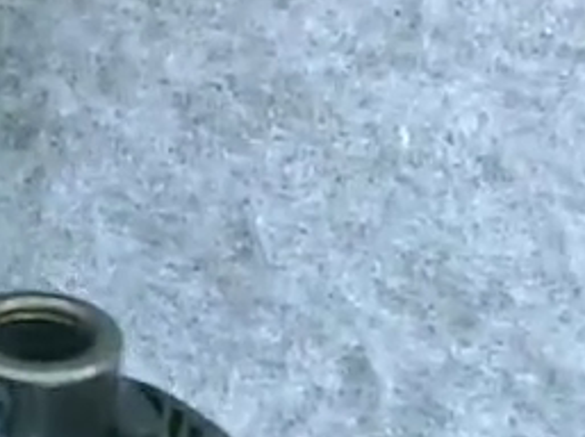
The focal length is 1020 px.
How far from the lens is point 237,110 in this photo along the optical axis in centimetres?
18.4

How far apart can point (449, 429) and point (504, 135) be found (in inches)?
2.04

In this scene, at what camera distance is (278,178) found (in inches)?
7.12

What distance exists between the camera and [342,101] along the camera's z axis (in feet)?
0.609

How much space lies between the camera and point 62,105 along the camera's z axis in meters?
0.181

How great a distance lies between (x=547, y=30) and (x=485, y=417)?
0.070 meters

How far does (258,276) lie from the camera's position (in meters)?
0.176

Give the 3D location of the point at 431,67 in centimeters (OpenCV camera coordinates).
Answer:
(2.4, -2.7, 18.9)

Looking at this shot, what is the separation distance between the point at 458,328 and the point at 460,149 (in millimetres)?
32

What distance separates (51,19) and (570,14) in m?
0.094

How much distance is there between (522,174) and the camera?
18.5 centimetres

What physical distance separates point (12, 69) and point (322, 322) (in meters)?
0.072

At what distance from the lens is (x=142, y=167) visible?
17.9 cm

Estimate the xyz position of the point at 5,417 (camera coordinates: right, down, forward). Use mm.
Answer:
(-29, 20, 100)

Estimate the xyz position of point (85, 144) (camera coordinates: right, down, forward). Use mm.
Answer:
(-37, -13, 180)

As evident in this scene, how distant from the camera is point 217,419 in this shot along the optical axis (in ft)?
0.556

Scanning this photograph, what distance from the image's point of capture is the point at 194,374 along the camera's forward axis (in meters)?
0.171
